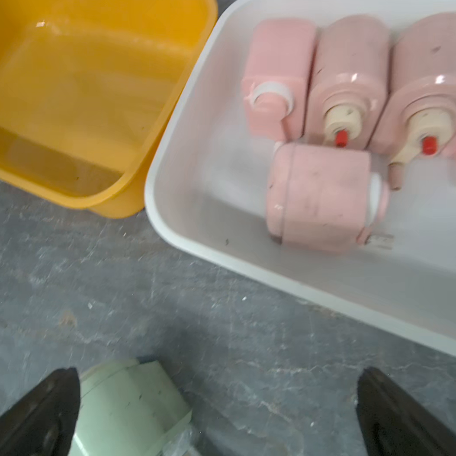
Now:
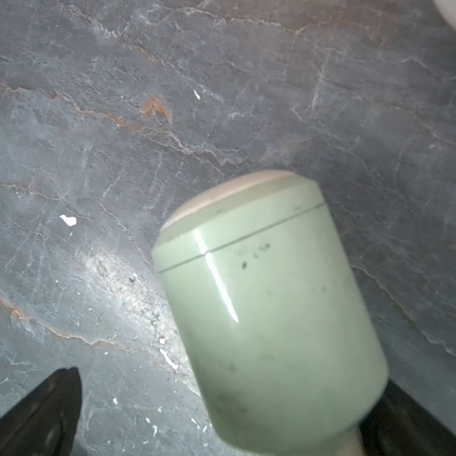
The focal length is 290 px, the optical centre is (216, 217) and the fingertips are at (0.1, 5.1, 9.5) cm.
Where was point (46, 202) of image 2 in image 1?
out of view
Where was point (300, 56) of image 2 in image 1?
[141, 272]
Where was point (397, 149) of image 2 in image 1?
[197, 311]
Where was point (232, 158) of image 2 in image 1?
[113, 339]
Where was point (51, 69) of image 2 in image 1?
[4, 309]
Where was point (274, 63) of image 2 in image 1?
[129, 278]
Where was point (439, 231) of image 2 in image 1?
[227, 354]
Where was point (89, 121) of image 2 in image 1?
[27, 337]
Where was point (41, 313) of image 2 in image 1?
out of view
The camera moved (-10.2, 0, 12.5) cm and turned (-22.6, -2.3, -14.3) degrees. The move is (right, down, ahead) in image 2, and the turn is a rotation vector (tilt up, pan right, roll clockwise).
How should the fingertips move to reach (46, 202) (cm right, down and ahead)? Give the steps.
Same point in image 1: out of view, so can't triangulate
Depth by eye ≈ 18.3 cm
Right of the camera = (x - centre x) * depth / focal length = (46 - 216) * 18.3 / 290 = -10.7 cm
Down from the camera = (y - centre y) * depth / focal length = (202 - 217) * 18.3 / 290 = -0.9 cm
From the fingertips = (right, down, depth) - fingertips = (-10.7, -0.9, 18.3) - (0.1, 5.1, 9.5) = (-10.8, -6.0, 8.8) cm
If I closed now, would that point be between the fingertips? no
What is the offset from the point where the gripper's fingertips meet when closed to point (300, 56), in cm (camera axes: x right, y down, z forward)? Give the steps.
Same point in image 1: (141, 272)
Lens distortion: small
Without the rotation = (141, 272) rotated by (22.6, 2.3, 14.3) degrees = (155, 138)
Disparity in x = 155 - 300 = -145 px
Pixels from centre = 155 - 216 = -61 px
Depth = (focal length * move right - pixels from centre * move ahead) / disparity = (290 * (-10.2) - (-61) * 12.5) / (-145) = (-2958 - (-762.5)) / (-145) = -2195.5 / (-145) = 15.1 cm
Right of the camera ≈ 4.4 cm
Down from the camera ≈ -7.7 cm
From the fingertips = (right, down, depth) - fingertips = (4.4, -7.7, 15.1) - (0.1, 5.1, 9.5) = (4.3, -12.8, 5.6) cm
If I closed now, would that point be between the fingertips? no
